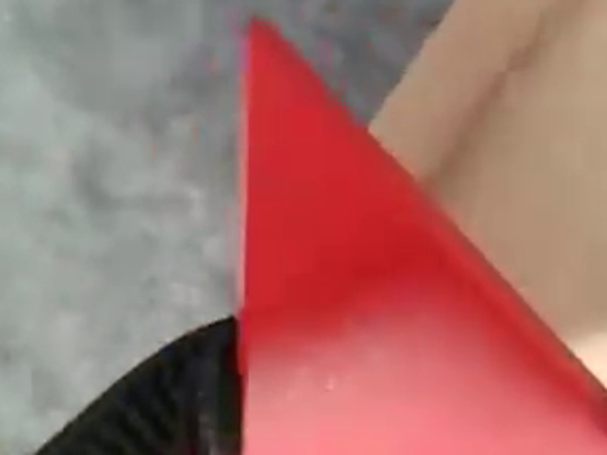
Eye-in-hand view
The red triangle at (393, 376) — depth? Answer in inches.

4.1 inches

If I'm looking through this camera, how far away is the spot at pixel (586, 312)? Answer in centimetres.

12.8 centimetres

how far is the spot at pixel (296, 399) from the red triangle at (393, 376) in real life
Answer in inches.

0.4 inches

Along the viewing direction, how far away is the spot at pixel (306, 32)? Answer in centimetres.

13.0 centimetres

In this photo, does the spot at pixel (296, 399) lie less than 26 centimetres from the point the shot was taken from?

Yes

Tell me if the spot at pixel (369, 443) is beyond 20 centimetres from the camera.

No

